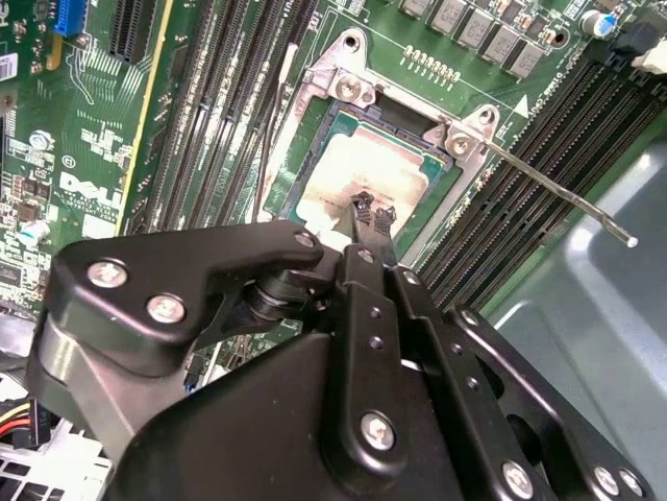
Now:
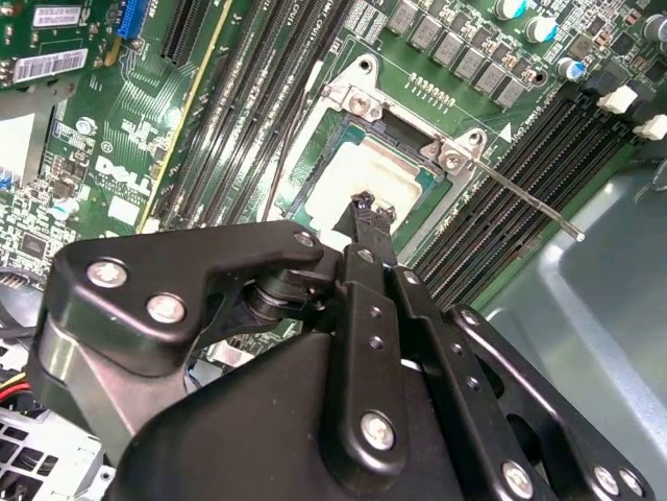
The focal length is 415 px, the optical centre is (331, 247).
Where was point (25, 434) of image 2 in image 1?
[27, 469]
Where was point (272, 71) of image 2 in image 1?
[243, 58]
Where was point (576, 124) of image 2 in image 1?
[606, 90]
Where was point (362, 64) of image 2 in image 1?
[347, 40]
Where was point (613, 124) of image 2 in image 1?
[652, 87]
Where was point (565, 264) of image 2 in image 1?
[595, 250]
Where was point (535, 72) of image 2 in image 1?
[554, 32]
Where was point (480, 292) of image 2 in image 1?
[501, 286]
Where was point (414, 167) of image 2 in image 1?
[417, 156]
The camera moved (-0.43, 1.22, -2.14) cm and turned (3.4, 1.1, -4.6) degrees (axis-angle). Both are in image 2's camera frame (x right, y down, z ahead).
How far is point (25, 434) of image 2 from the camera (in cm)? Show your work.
Match in image 1: (27, 469)
Lens distortion: small
Corrected for the turn = (27, 469) rotated by (-3.4, -1.1, 4.6) degrees = (-15, 478)
Shift in y = 478 - 434 = 44 px
Pixels from centre = 478 - 247 = 231 px
Depth = (focal length · move down - pixels from centre · move ahead) / shift = (415 · 1.22 - 231 · (-2.14)) / 44 = (506.3 - (-494.34)) / 44 = 1000.64 / 44 = 22.7 cm
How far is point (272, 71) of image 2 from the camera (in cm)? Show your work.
Match in image 1: (243, 58)
Lens distortion: small
Corrected for the turn = (243, 58) rotated by (-3.4, -1.1, 4.6) degrees = (251, 80)
Shift in x = 251 - 272 = -21 px
Pixels from centre = 251 - 331 = -80 px
Depth = (focal length · move right - pixels from centre · move ahead) / shift = (415 · (-0.43) - (-80) · (-2.14)) / (-21) = (-178.45 - 171.2) / (-21) = -349.65 / (-21) = 16.6 cm
